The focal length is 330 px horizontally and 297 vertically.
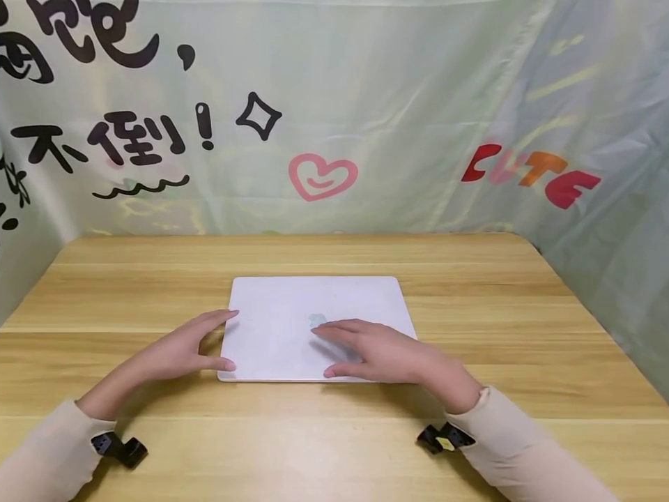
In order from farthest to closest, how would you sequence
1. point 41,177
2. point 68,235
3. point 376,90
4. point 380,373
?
point 68,235, point 41,177, point 376,90, point 380,373

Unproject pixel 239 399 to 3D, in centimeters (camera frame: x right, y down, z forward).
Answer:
(-13.1, 22.8, 43.7)

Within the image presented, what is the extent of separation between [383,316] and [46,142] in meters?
0.650

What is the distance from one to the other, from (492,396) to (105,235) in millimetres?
769

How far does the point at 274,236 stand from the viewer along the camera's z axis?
2.333ft

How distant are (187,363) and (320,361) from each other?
191mm

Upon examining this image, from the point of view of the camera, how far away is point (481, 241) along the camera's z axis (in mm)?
743

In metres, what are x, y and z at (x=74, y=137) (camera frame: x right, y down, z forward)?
(-0.420, -0.206, 0.476)

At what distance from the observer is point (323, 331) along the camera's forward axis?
46.7 centimetres

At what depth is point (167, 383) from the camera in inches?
17.29

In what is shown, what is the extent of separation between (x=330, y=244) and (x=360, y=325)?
0.283m

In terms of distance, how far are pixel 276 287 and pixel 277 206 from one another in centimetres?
18.4

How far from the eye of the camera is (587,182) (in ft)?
2.024

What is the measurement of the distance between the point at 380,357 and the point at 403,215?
39.1cm

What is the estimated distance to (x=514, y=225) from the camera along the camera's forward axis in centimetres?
75.9

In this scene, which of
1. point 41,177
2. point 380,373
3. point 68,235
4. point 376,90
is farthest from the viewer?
point 68,235

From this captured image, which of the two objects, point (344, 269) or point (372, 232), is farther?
point (372, 232)

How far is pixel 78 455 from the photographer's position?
306mm

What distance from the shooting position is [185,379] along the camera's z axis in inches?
17.83

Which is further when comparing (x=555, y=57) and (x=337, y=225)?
(x=337, y=225)

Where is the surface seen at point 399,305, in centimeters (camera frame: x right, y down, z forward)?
(10.9, 10.3, 58.0)

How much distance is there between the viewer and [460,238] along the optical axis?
0.746 metres

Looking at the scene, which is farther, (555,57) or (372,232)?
(372,232)
